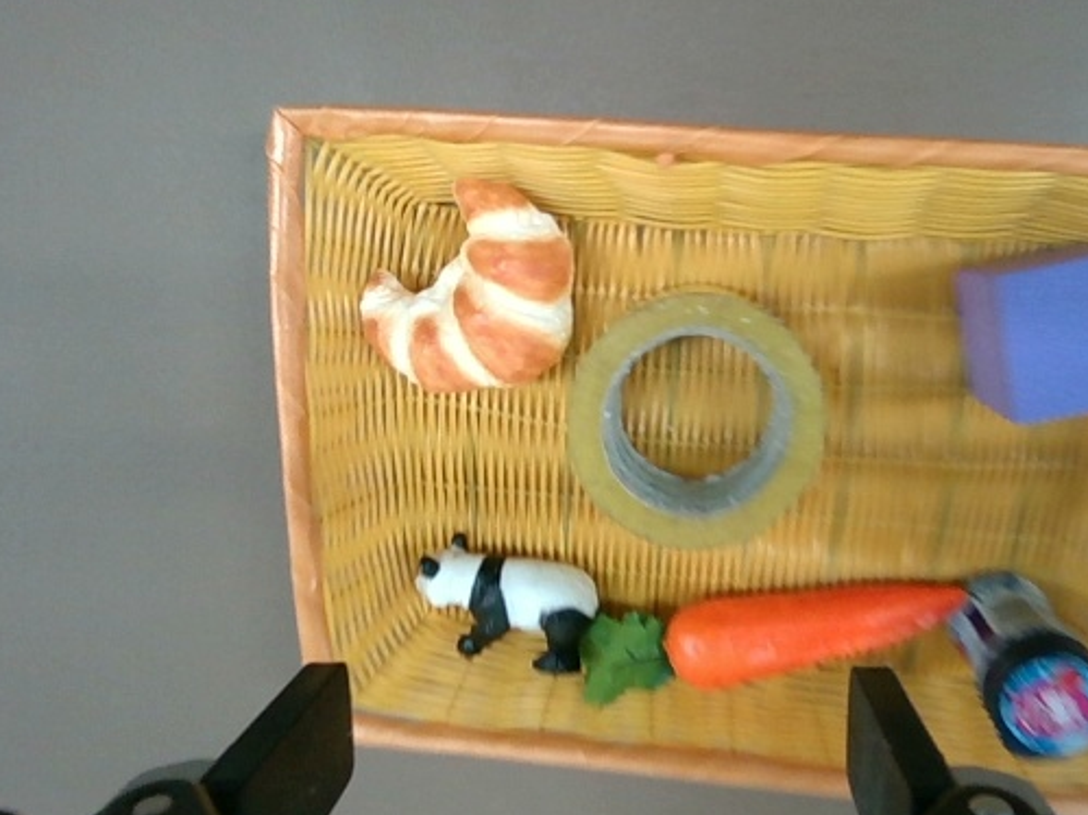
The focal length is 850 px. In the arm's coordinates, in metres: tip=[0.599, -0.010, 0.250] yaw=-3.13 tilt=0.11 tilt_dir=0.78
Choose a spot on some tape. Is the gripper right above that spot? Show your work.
Tape: pixel (672, 508)
Spot straight below the gripper: (673, 438)
Gap right in the picture ≈ 0.002 m
Gap up in the picture ≈ -0.022 m
Picture right, in the arm's axes = (cos(yaw), sin(yaw)) = (cos(-3.13), sin(-3.13)) = (-1.000, -0.012)
Picture up, in the arm's axes = (-sin(yaw), cos(yaw)) = (0.012, -1.000)
Move = gap right · picture right + gap up · picture up = 0.002 · (-1.000, -0.012) + (-0.022) · (0.012, -1.000) = (-0.002, 0.022) m
Goal = tip + move = (0.599, -0.010) + (-0.002, 0.022) = (0.597, 0.012) m
Length of the move = √((-0.002)² + 0.022²) = 0.022 m
Lined up (within 0.02 m)? 0.022 ≥ 0.02, so no
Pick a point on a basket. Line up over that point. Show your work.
Basket: pixel (842, 234)
Spot straight below the gripper: (673, 438)
Gap right in the picture ≈ 0.079 m
Gap up in the picture ≈ 0.097 m
Picture right, in the arm's axes = (cos(yaw), sin(yaw)) = (cos(-3.13), sin(-3.13)) = (-1.000, -0.012)
Picture up, in the arm's axes = (-sin(yaw), cos(yaw)) = (0.012, -1.000)
Move = gap right · picture right + gap up · picture up = 0.079 · (-1.000, -0.012) + 0.097 · (0.012, -1.000) = (-0.078, -0.098) m
Goal = tip + move = (0.599, -0.010) + (-0.078, -0.098) = (0.521, -0.108) m
Length of the move = √((-0.078)² + (-0.098)²) = 0.125 m
Lined up already (within 0.02 m)? 0.125 ≥ 0.02, so no
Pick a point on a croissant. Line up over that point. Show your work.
Croissant: pixel (493, 323)
Spot straight below the gripper: (673, 438)
Gap right in the picture ≈ -0.072 m
Gap up in the picture ≈ 0.062 m
Picture right, in the arm's axes = (cos(yaw), sin(yaw)) = (cos(-3.13), sin(-3.13)) = (-1.000, -0.012)
Picture up, in the arm's axes = (-sin(yaw), cos(yaw)) = (0.012, -1.000)
Move = gap right · picture right + gap up · picture up = -0.072 · (-1.000, -0.012) + 0.062 · (0.012, -1.000) = (0.073, -0.061) m
Goal = tip + move = (0.599, -0.010) + (0.073, -0.061) = (0.672, -0.071) m
Length of the move = √(0.073² + (-0.061)²) = 0.095 m
Lined up already (within 0.02 m)? 0.095 ≥ 0.02, so no
